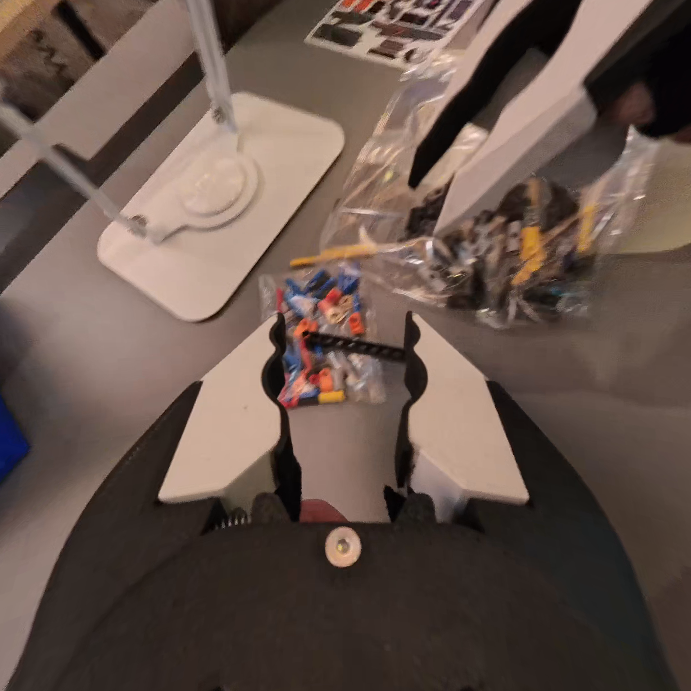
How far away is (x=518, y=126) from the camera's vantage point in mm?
102

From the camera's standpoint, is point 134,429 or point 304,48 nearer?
point 134,429

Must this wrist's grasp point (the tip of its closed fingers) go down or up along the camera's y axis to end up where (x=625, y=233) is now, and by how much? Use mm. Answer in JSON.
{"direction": "up", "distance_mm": 61}

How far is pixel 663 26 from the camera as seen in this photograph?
0.074 m

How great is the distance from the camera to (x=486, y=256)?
0.686 feet

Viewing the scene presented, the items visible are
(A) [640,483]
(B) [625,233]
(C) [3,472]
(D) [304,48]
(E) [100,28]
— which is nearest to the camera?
(A) [640,483]

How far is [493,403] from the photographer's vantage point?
8.2 cm

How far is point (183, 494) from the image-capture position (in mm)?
61

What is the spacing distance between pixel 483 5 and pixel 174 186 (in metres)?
0.353

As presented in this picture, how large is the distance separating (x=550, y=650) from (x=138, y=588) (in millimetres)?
60

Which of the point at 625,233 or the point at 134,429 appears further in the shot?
the point at 134,429

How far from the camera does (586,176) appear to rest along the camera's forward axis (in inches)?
4.87

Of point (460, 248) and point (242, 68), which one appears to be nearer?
point (460, 248)

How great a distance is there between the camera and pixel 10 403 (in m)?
0.255

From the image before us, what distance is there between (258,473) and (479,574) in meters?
0.047

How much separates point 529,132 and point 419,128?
7.68 inches

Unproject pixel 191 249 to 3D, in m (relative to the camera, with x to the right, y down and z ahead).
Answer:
(-0.139, -0.087, 0.263)

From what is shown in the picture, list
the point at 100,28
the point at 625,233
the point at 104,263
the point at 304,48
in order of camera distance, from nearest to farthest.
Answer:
the point at 625,233, the point at 104,263, the point at 304,48, the point at 100,28

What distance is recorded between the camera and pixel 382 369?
8.06 inches

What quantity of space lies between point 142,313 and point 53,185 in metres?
0.230

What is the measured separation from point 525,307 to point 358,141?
0.683ft

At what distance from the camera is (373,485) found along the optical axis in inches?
7.28

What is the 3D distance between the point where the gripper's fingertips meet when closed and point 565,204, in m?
0.189

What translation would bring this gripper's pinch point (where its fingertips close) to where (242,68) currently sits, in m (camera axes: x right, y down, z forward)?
(-0.116, -0.296, 0.175)

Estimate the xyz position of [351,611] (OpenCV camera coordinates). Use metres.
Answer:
(0.001, 0.039, 0.042)

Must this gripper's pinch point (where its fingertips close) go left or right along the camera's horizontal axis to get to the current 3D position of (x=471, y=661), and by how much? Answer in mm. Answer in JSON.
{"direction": "right", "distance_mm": 16}

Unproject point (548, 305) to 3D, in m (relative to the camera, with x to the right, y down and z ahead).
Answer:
(0.136, -0.027, 0.194)
